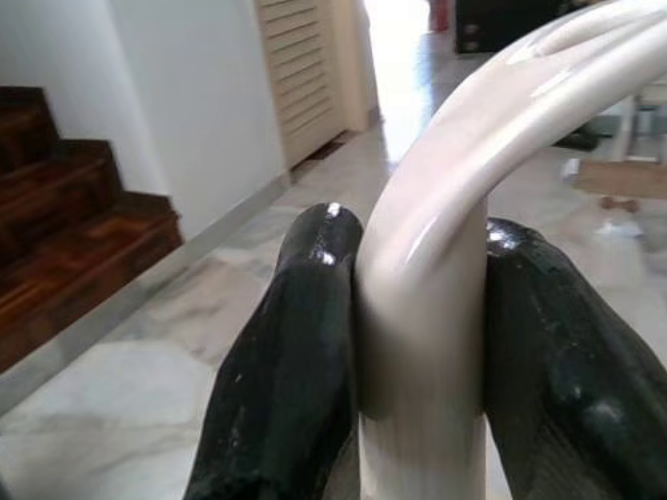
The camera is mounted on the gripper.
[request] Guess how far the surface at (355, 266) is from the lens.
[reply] 7.3 cm.
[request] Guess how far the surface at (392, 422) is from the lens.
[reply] 8.0 cm.
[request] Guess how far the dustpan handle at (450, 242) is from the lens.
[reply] 6.5 cm.
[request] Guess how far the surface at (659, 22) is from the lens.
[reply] 5.9 cm.
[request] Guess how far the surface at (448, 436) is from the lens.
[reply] 8.2 cm.
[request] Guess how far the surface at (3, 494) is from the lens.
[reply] 90.7 cm.
